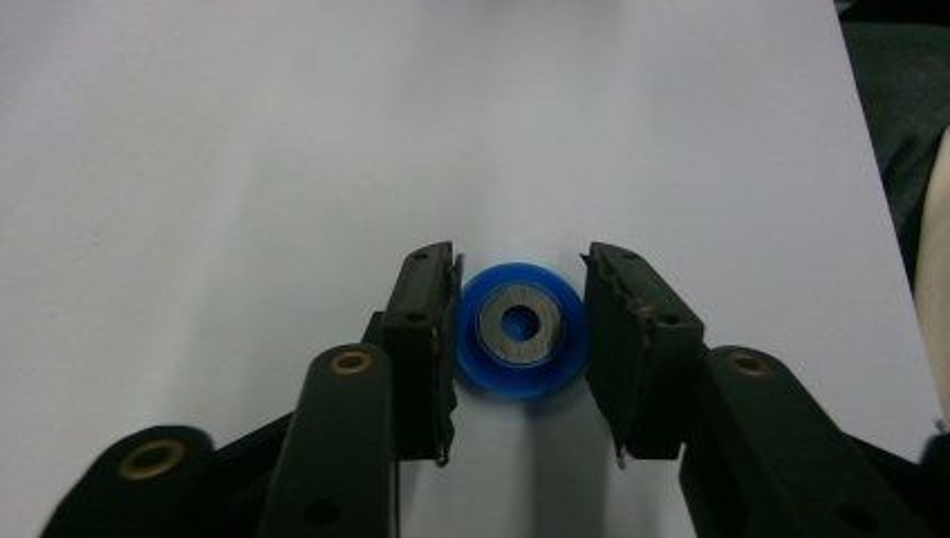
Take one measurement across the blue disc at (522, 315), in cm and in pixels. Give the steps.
Physical span: about 2.7 cm
Edges: (522, 263), (522, 395)
Apparent span = 395 - 263 = 132 px
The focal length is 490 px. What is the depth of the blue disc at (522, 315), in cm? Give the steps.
Distance from the camera = focal length * physical span / apparent span = 490 * 2.7 / 132 = 10.0 cm
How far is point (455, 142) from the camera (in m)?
0.133
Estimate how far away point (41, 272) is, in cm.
11.7
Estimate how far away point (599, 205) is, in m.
0.124
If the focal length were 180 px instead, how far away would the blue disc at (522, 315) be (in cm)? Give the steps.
Distance from the camera = focal length * physical span / apparent span = 180 * 2.7 / 132 = 3.7 cm
